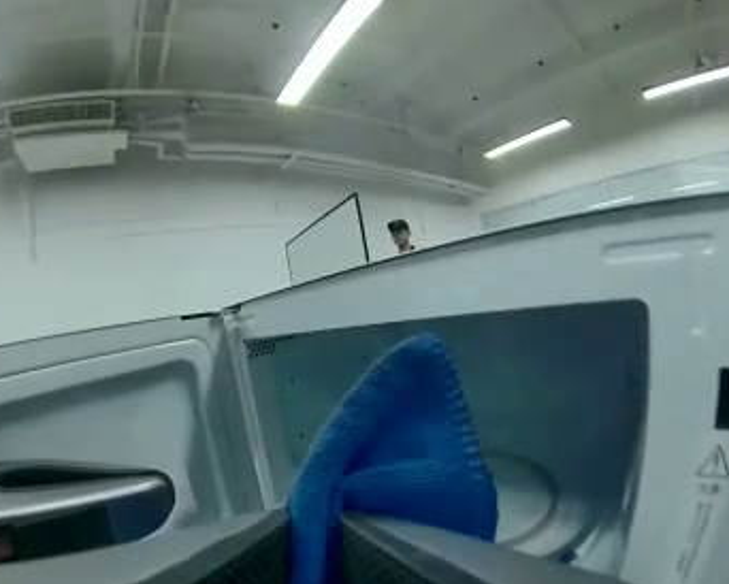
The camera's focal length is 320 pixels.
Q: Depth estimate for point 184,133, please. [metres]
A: Point 184,133 sits about 2.77 m away.
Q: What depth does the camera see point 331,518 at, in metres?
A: 0.09 m, roughly.
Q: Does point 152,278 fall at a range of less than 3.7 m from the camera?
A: Yes.
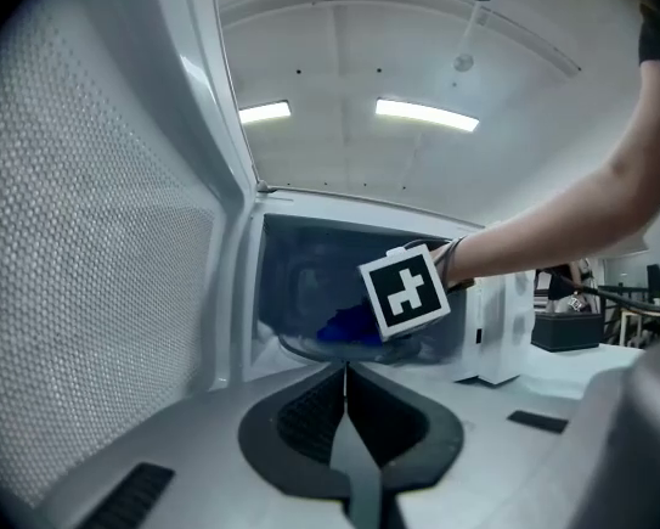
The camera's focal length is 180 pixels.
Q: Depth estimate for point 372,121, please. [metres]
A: Point 372,121 sits about 2.73 m away.
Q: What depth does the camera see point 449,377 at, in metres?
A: 0.20 m, roughly.
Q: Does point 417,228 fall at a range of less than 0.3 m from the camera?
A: Yes.
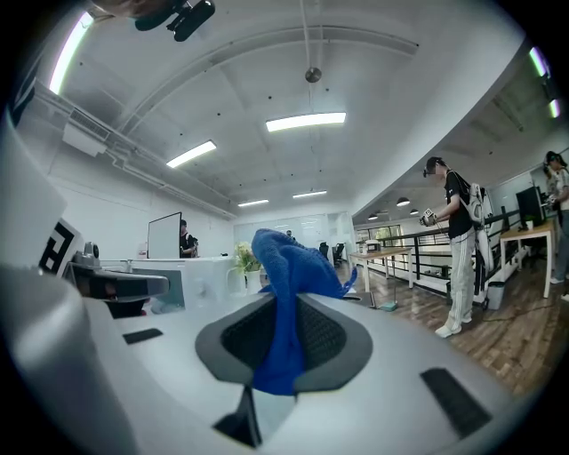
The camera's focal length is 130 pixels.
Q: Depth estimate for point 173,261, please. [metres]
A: Point 173,261 sits about 0.36 m away.
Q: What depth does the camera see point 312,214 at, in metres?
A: 5.83 m, roughly.
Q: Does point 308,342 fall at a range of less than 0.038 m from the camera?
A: No.
